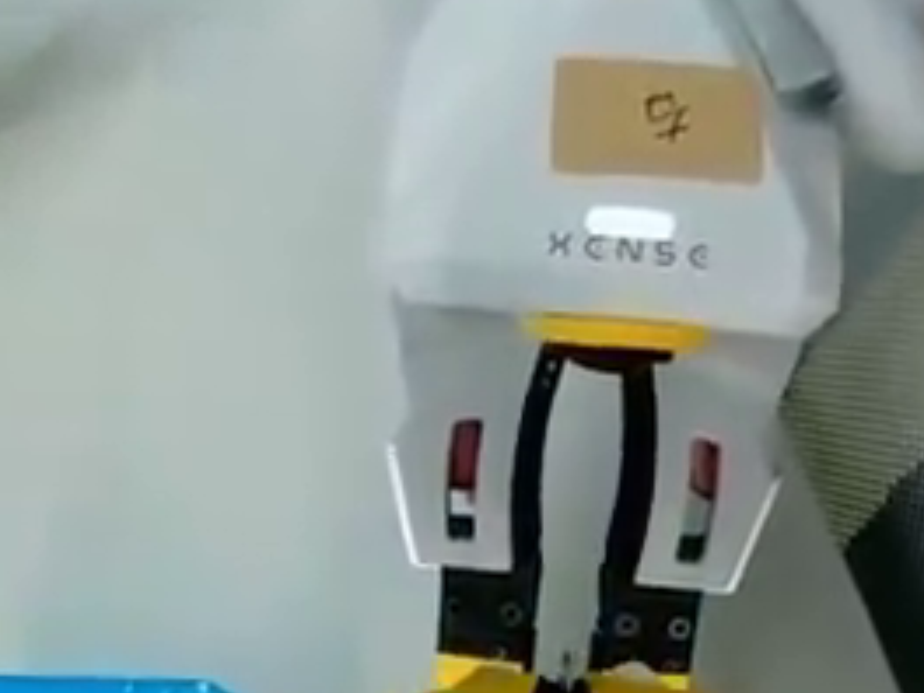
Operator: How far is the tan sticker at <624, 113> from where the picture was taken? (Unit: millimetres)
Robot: 87 mm
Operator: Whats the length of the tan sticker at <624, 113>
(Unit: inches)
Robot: 1.0 in
